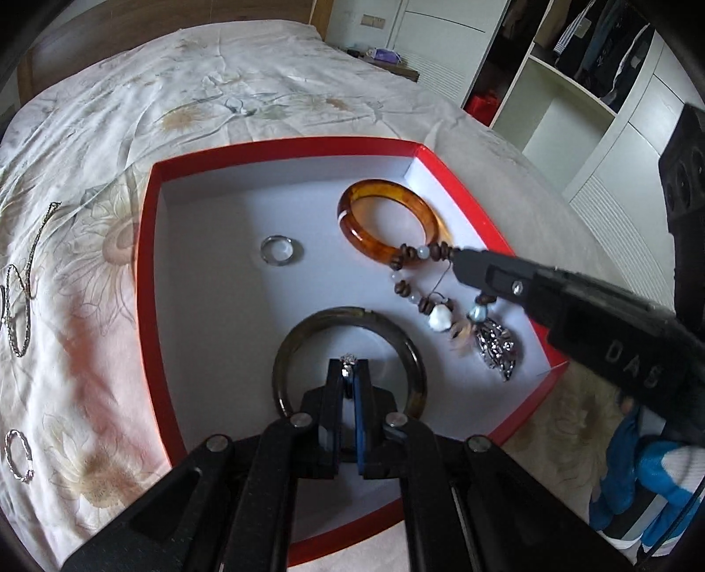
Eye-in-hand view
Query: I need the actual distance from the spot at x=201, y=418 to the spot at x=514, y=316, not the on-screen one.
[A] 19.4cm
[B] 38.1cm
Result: A
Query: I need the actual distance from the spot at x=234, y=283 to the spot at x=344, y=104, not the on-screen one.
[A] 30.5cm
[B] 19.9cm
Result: A
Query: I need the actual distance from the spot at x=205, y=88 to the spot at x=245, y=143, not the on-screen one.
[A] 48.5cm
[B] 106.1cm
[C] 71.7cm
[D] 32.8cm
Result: D
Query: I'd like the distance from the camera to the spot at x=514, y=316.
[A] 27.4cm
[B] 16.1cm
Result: B
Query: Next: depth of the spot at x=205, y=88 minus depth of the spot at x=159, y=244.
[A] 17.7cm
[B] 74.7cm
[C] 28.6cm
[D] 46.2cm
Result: A
